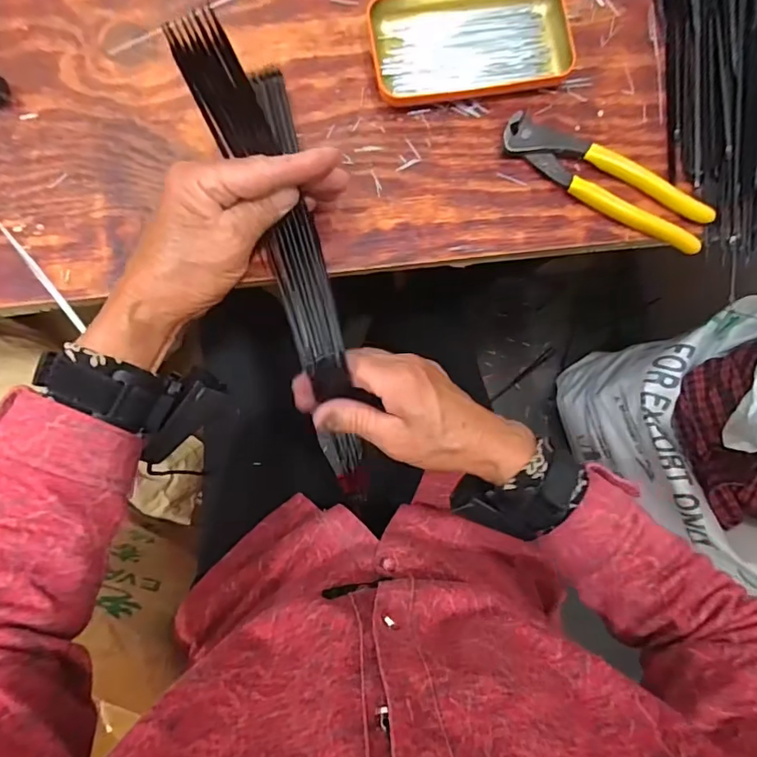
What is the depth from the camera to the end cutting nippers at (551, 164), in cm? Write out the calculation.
Opposite edges: (507, 122), (709, 224)
Real span across the view ≈ 16.7 cm
Span in the image = √((709 - 507)² + (224 - 122)²) = 226 px
Focal length ≈ 500 px
Distance from the camera = focal length × real span / span in the image = 500 × 16.7 / 226 = 36.9 cm
